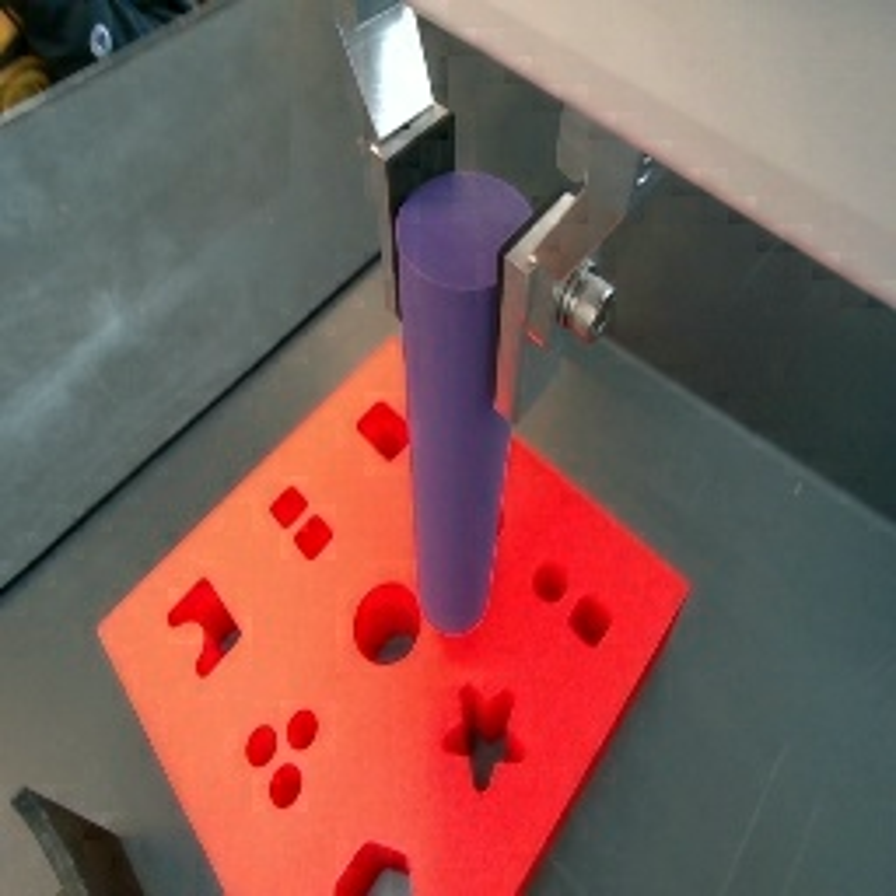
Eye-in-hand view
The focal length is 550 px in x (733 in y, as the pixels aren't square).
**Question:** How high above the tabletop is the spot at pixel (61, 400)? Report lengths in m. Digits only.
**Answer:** 0.045

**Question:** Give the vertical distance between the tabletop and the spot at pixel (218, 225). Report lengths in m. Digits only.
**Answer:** 0.062

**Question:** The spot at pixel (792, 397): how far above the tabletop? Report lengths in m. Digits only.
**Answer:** 0.034

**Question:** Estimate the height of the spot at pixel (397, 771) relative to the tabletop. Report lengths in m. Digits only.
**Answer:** 0.048

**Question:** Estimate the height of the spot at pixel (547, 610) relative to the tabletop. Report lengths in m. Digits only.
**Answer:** 0.048

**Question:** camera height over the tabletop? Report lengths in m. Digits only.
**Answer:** 0.308

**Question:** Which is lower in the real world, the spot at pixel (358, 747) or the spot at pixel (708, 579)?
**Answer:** spot at pixel (708, 579)

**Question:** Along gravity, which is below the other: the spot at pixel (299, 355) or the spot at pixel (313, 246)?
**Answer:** spot at pixel (299, 355)

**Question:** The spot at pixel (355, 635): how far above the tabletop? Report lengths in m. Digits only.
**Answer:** 0.045

